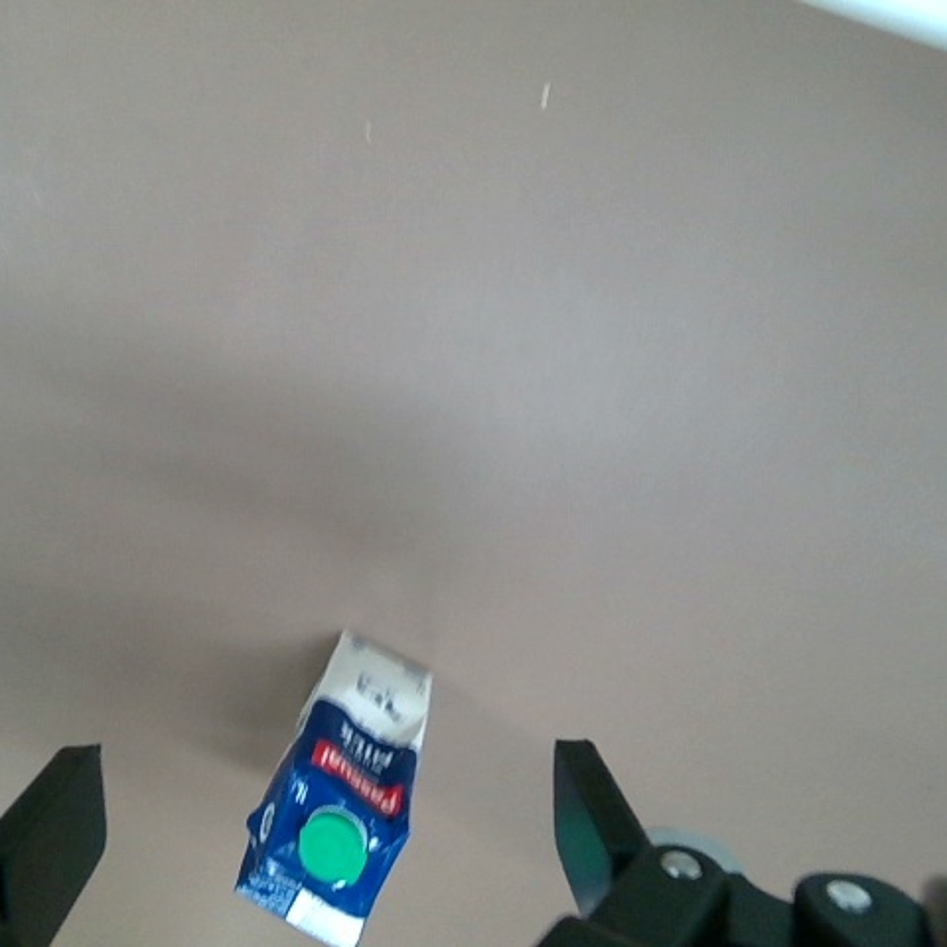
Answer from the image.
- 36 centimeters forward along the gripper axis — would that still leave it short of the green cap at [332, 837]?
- No
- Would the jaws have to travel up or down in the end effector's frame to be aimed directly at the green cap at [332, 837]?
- Down
